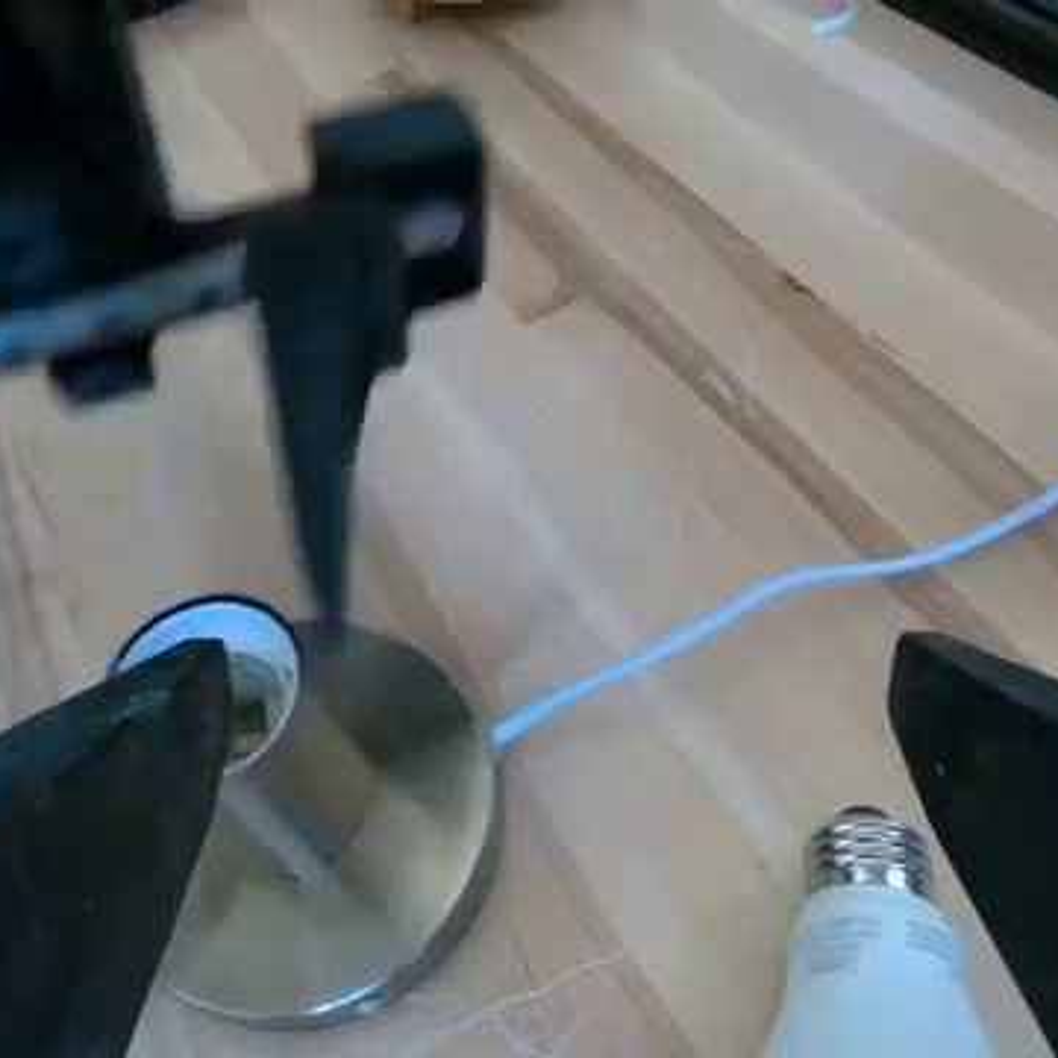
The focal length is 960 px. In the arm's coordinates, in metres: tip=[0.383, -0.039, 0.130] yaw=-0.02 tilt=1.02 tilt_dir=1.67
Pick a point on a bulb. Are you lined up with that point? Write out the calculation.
Bulb: at (877, 1000)
Where the gripper would land if lowered vertically: (631, 969)
Offset right in the image: about 0.045 m
Offset up in the image: about -0.015 m
Image right, in the arm's axes = (cos(yaw), sin(yaw)) = (cos(-0.02), sin(-0.02)) = (1.000, -0.020)
Image up, in the arm's axes = (-sin(yaw), cos(yaw)) = (0.020, 1.000)
Move = offset right * image right + offset up * image up = 0.045 * (1.000, -0.020) + (-0.015) * (0.020, 1.000) = (0.045, -0.016) m
Target = tip + move = (0.383, -0.039) + (0.045, -0.016) = (0.428, -0.055) m
Distance to move = sqrt(0.045^2 + (-0.016)^2) = 0.048 m
Lined up (within 0.02 m)? 0.048 >= 0.02, so no
